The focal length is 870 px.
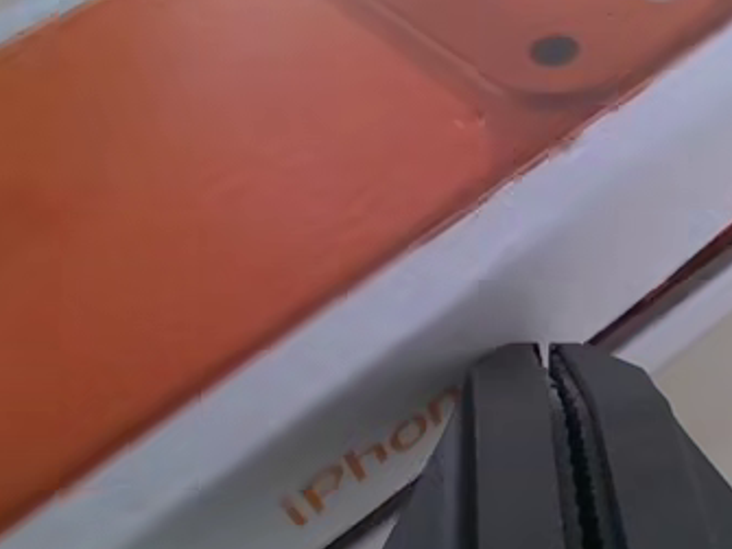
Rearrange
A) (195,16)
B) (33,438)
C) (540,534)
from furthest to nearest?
(195,16)
(33,438)
(540,534)

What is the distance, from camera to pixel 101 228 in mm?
104

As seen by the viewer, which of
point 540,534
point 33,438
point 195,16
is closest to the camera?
point 540,534

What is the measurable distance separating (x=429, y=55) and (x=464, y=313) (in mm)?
40

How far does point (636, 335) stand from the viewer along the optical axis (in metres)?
0.121

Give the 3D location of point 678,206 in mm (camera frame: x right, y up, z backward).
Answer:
(40, 9, -107)

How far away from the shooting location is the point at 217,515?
0.278ft

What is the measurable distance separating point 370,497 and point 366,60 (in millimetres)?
55

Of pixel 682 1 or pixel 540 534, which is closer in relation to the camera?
pixel 540 534

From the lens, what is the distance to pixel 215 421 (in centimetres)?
8.5

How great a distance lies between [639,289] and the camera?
0.373 feet

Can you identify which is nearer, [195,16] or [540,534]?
[540,534]

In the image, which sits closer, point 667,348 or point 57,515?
point 57,515

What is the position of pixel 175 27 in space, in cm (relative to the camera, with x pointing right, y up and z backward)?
(-2.6, 3.4, -12.5)

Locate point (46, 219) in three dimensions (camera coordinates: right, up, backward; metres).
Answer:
(-0.037, 0.006, -0.107)

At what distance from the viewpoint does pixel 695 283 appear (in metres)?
0.126

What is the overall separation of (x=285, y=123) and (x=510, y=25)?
0.107ft

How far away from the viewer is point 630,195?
9.9cm

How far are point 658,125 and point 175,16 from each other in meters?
0.069

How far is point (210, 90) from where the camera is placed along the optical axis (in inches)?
4.55

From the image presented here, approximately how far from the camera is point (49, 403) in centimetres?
9.0

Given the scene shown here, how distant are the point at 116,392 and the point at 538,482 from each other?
45 millimetres

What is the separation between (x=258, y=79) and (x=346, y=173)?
0.073ft
